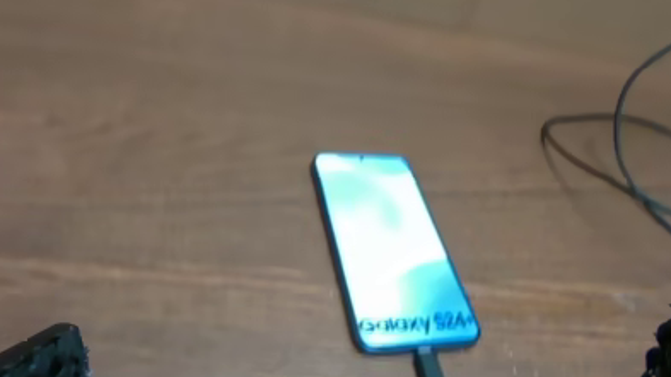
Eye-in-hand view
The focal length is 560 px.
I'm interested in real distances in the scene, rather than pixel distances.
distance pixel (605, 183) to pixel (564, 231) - 9.7 centimetres.
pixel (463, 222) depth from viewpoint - 39.7 centimetres.
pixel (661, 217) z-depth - 45.7 centimetres.
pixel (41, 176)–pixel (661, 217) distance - 46.8 centimetres.
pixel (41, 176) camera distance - 33.8 centimetres.
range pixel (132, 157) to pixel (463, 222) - 23.1 centimetres.
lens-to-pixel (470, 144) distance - 47.6 centimetres.
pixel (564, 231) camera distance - 41.8 centimetres.
